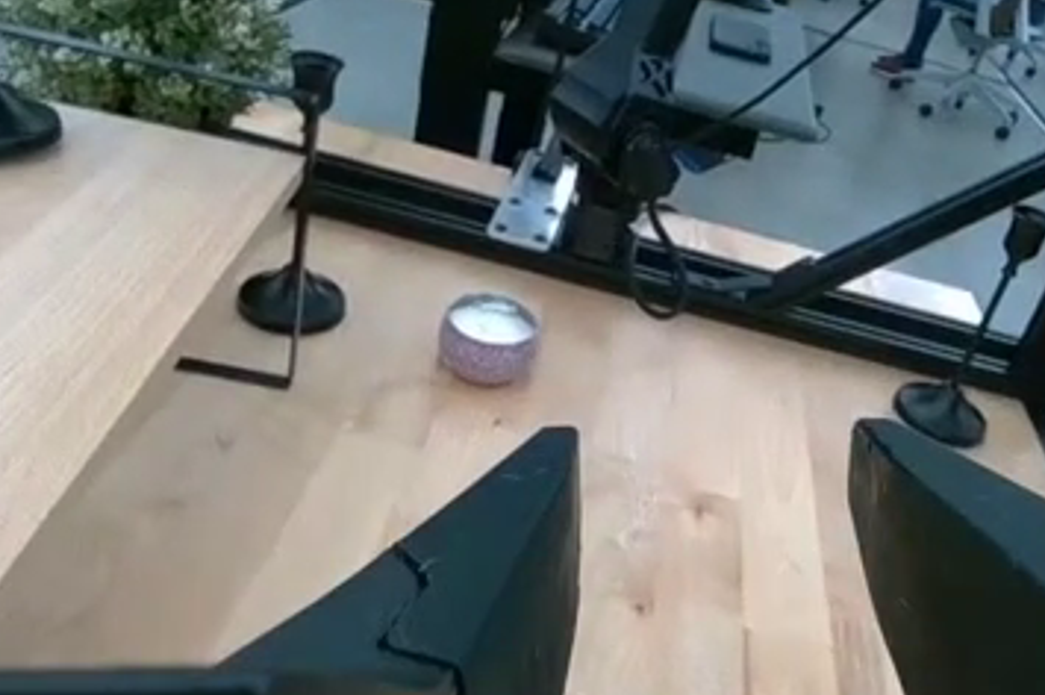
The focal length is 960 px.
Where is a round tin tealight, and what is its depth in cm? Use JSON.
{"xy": [490, 328], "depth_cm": 59.5}
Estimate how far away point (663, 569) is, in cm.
50.2
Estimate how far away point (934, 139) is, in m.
4.064
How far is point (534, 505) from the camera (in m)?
0.083
